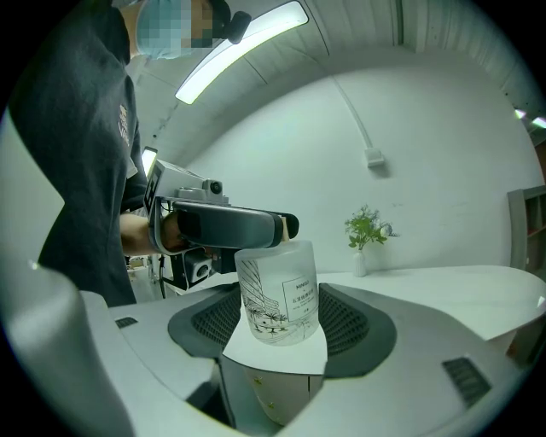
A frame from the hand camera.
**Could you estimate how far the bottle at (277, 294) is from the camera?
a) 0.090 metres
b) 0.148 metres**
a

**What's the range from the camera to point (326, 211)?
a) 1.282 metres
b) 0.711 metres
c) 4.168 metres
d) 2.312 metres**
b

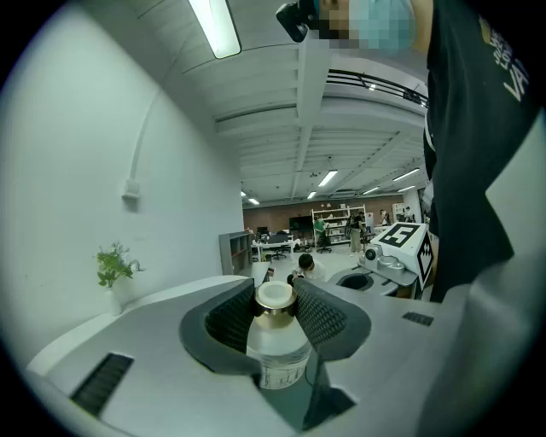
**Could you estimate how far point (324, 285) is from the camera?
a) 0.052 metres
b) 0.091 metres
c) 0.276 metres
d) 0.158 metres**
b

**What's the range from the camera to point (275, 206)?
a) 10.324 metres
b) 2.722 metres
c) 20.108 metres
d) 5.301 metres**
d

